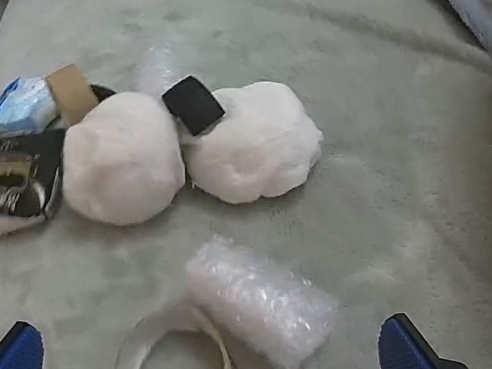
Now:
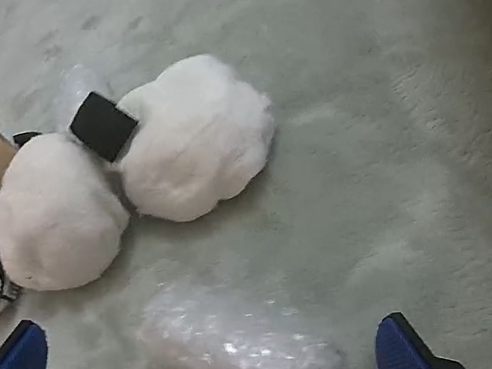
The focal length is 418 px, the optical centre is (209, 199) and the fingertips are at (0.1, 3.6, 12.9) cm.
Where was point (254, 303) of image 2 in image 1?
[281, 273]
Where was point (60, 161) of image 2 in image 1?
[154, 117]
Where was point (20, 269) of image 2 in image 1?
[77, 192]
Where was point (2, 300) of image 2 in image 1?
[41, 214]
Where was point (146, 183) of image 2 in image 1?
[215, 160]
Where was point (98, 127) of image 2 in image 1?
[190, 104]
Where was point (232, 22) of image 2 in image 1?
[302, 66]
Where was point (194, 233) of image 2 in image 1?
[231, 214]
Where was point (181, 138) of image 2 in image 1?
[258, 137]
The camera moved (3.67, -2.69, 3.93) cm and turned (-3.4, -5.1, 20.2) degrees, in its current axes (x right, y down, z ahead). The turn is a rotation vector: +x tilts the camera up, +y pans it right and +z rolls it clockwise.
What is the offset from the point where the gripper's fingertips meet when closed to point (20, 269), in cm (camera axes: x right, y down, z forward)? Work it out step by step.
In image 1: (77, 192)
Lens distortion: too large to triangulate
Estimated depth ≈ 16.5 cm
Right of the camera ≈ -8.1 cm
Down from the camera ≈ 3.0 cm
From the fingertips = (right, down, depth) − fingertips = (-8.1, 3.0, 16.5) − (0.1, 3.6, 12.9) = (-8.2, -0.6, 3.6) cm
Between the fingers? no
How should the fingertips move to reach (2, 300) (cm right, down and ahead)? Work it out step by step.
In image 1: (41, 214)
Lens distortion: too large to triangulate
Estimated depth ≈ 18.6 cm
Right of the camera ≈ -10.4 cm
Down from the camera ≈ 5.0 cm
From the fingertips = (right, down, depth) − fingertips = (-10.4, 5.0, 18.6) − (0.1, 3.6, 12.9) = (-10.5, 1.4, 5.7) cm
Between the fingers? no
